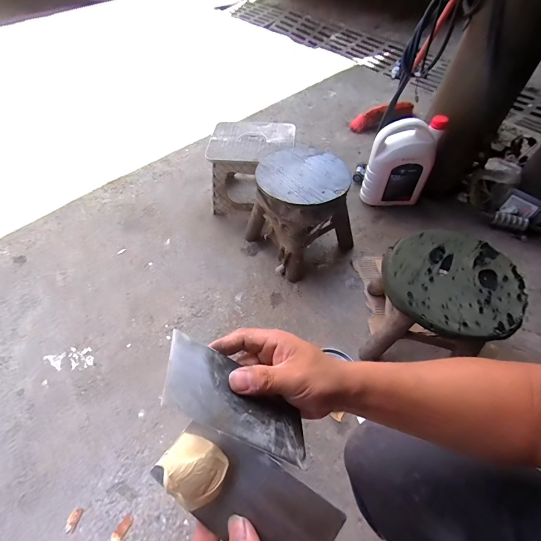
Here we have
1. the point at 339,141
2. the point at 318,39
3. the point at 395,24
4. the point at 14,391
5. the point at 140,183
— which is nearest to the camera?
the point at 14,391

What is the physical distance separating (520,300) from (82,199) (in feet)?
4.470

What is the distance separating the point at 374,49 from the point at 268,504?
2.585m

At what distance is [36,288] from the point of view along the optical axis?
0.970 metres

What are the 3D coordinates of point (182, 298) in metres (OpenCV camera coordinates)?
(-0.253, 0.080, 0.920)

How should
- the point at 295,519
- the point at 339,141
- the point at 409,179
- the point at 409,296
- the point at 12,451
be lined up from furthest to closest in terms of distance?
the point at 339,141 > the point at 409,179 > the point at 12,451 > the point at 409,296 > the point at 295,519

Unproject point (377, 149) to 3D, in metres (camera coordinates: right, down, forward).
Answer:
(0.333, -0.377, 0.995)

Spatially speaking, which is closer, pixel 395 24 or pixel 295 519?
pixel 295 519

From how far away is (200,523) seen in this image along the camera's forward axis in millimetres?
243

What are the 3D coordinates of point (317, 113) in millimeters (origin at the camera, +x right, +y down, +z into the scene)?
(216, -720, 1463)

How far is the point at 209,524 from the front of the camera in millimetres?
240

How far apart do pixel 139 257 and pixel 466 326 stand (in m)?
0.899

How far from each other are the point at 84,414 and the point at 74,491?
151mm

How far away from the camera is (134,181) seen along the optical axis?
1.257m

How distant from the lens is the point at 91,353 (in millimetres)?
823

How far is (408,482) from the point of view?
40.3cm

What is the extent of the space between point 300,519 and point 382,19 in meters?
2.890

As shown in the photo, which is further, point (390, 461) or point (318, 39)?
point (318, 39)

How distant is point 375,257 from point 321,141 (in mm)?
710

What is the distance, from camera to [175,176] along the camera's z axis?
128.0 centimetres

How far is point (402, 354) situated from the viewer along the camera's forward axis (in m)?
0.814

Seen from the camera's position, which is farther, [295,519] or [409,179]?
[409,179]

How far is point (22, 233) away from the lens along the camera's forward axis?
1.113 meters
